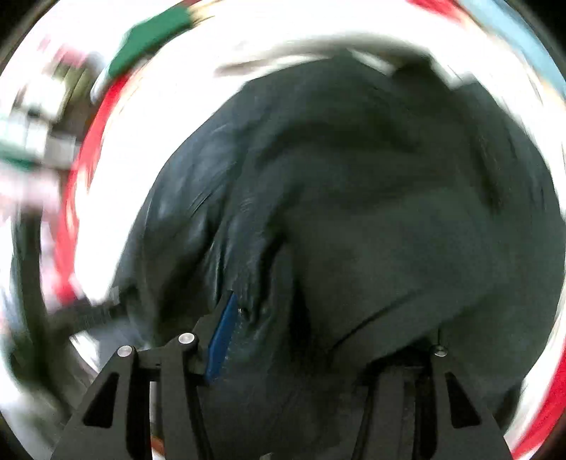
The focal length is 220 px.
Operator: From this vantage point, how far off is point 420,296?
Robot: 0.080 m
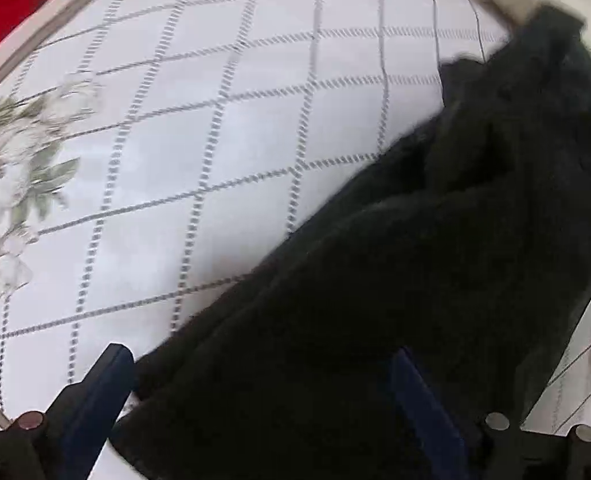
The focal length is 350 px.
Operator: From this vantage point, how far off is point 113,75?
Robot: 0.216 m
